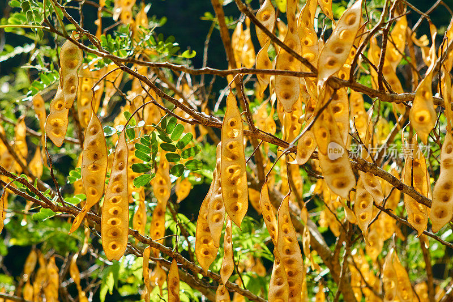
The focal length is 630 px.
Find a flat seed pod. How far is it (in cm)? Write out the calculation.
Location: (234, 163)
Edge pixels: (230, 89), (237, 225)
Span in the image = √((237 - 230)² + (225 - 89)²) = 136 px
Real span ≈ 14.5 cm
Depth = focal length × real span / span in the image = 630 × 14.5 / 136 = 67.2 cm
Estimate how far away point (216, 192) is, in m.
0.715
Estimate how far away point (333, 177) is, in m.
0.580
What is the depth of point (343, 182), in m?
0.583
